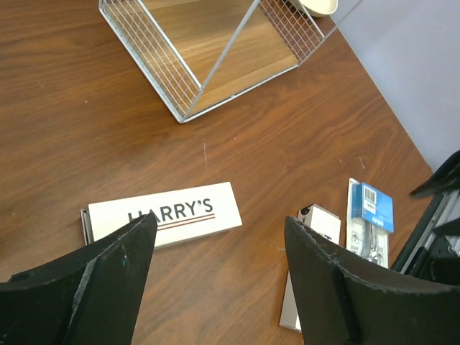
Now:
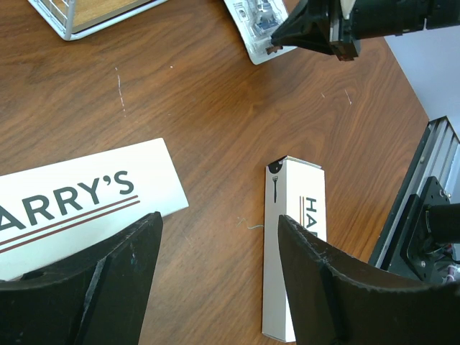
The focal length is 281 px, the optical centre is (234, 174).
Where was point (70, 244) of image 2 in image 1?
[179, 234]
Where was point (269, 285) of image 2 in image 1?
[290, 291]
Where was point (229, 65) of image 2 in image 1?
[272, 138]
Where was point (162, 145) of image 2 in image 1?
[229, 186]
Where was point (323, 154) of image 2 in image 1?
[338, 204]
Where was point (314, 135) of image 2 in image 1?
[331, 189]
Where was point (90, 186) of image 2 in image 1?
[190, 205]
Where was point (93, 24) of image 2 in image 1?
[195, 113]
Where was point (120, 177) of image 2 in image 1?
[206, 202]
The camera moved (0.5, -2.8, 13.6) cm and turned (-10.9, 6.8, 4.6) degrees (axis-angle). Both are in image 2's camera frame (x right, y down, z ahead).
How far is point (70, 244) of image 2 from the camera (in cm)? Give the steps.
Match in image 1: (179, 234)
Lens distortion: small
Without the rotation = (179, 234) rotated by (10.9, -6.8, -4.6) degrees = (148, 186)
Disparity in x = 148 - 70 = 78 px
Pixels from centre = 148 - 234 = -86 px
Depth = (focal length * move right - pixels from centre * move ahead) / disparity = (281 * 0.5 - (-86) * 13.6) / 78 = (140.5 - (-1169.6)) / 78 = 1310.1 / 78 = 16.8 cm
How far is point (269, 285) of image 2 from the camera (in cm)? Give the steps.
Match in image 1: (290, 291)
Lens distortion: small
Without the rotation = (290, 291) rotated by (10.9, -6.8, -4.6) degrees = (260, 228)
Disparity in y = 228 - 285 = -57 px
Pixels from centre = 228 - 174 = 54 px
Depth = (focal length * move down - pixels from centre * move ahead) / disparity = (281 * (-2.8) - 54 * 13.6) / (-57) = (-786.8 - 734.4) / (-57) = -1521.2 / (-57) = 26.7 cm
